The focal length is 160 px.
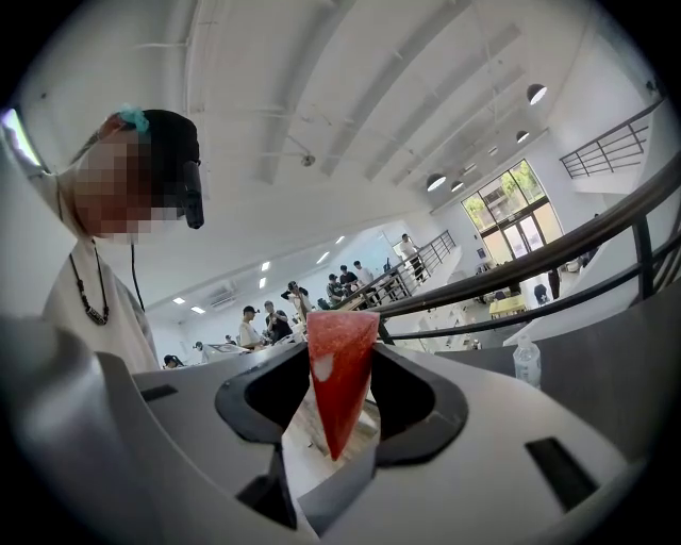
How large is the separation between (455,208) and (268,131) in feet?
23.035

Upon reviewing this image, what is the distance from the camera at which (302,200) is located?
3.017 metres

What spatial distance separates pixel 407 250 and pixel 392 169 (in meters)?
2.490

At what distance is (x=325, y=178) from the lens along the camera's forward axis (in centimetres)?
354.3

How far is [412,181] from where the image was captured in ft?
16.870

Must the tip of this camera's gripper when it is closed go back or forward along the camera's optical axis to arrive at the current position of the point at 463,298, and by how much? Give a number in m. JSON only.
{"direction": "forward", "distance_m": 0.474}

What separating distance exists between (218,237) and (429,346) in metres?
4.945

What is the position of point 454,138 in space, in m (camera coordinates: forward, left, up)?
(3.381, -3.360, 3.786)

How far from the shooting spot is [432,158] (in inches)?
161.14

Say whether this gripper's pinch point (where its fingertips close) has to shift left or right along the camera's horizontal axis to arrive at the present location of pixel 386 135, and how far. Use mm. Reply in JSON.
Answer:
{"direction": "right", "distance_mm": 1043}

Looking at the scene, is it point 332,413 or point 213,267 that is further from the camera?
point 213,267

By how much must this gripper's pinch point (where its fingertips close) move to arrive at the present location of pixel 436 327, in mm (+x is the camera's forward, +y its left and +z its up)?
(3428, -2402, -1450)

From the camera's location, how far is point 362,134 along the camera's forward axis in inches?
107.52

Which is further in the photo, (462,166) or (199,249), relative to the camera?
(462,166)

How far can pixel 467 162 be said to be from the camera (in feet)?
13.596

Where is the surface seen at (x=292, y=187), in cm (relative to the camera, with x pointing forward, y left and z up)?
(298.9, 98.7, 160.7)

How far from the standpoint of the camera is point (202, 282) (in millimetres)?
1752

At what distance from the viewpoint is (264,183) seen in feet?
8.714

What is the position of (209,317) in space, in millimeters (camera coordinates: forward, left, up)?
(5113, 5160, -1982)

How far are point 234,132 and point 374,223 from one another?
3479 millimetres

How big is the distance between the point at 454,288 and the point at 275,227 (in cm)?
263.4

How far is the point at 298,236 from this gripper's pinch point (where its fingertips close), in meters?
2.793

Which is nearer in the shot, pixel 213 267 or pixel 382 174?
pixel 213 267

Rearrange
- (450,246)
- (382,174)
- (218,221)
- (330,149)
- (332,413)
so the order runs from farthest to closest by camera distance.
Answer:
(450,246) → (382,174) → (330,149) → (218,221) → (332,413)

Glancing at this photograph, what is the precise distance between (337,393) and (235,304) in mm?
7310

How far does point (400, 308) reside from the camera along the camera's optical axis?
856 millimetres

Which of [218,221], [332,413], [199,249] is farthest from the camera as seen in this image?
[218,221]
